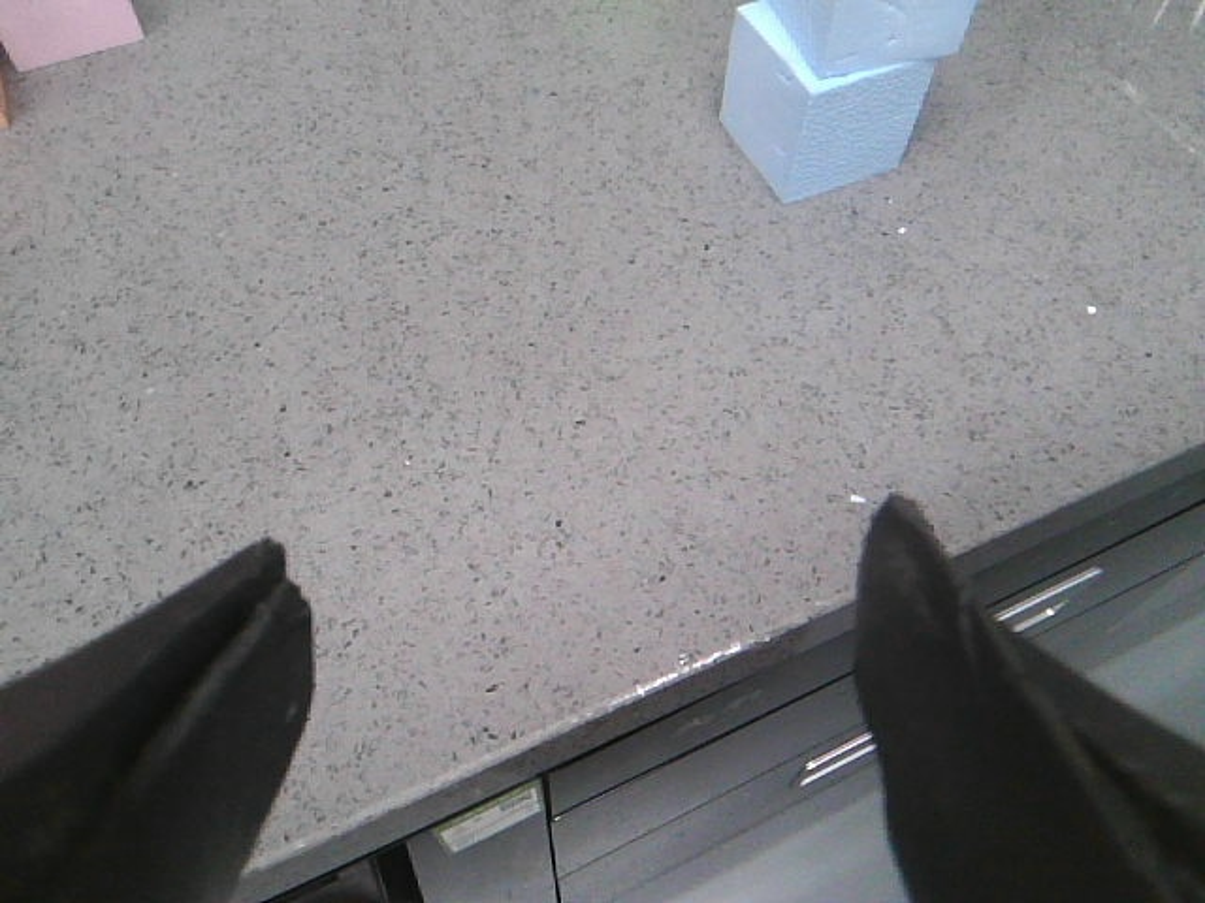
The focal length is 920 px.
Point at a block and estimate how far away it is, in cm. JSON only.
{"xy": [814, 132], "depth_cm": 37.3}
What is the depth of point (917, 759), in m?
0.091
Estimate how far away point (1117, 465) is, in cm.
33.6
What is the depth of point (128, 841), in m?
0.071
